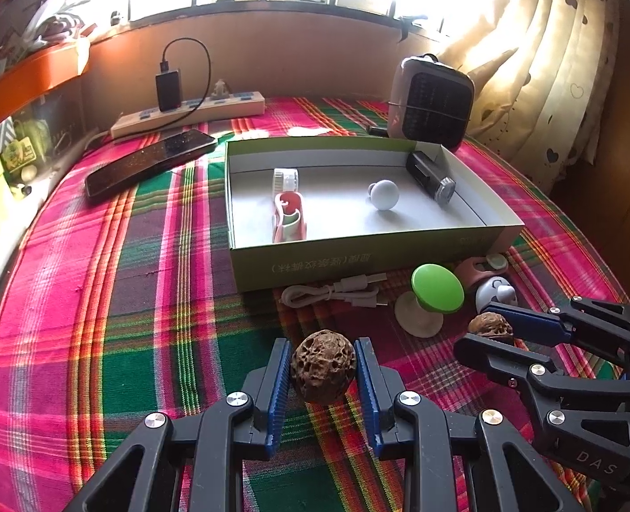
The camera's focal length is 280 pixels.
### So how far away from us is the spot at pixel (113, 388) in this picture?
About 10.8 cm

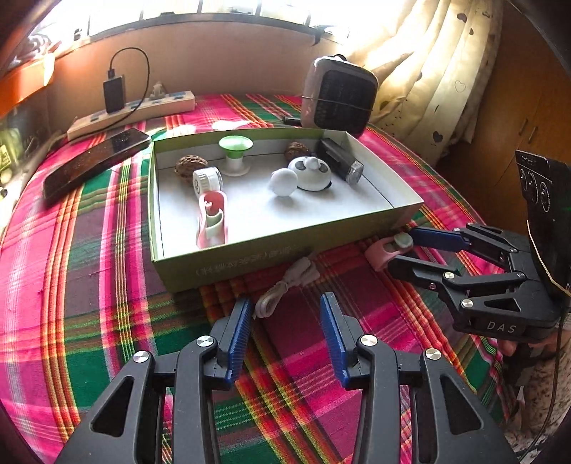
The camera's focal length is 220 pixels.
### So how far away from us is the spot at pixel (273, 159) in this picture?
About 23.9 cm

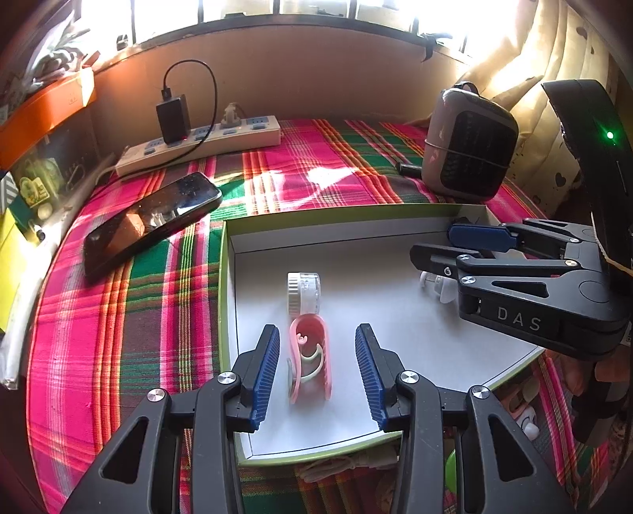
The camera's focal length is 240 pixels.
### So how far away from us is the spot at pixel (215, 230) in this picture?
About 19.8 cm

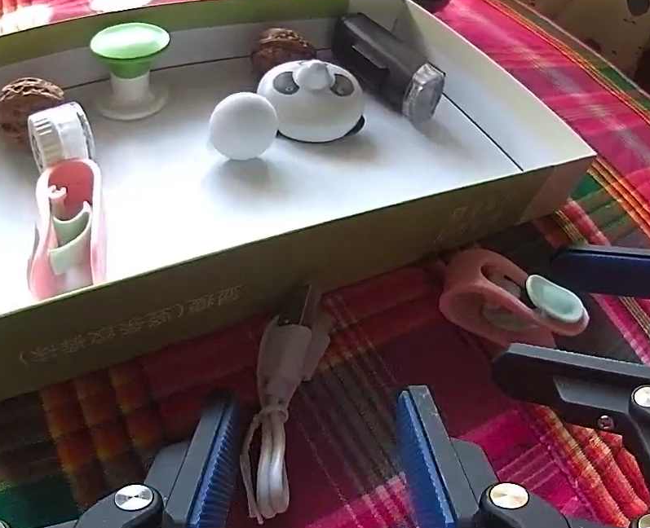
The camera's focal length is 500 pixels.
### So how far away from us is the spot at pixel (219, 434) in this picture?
About 9.8 cm

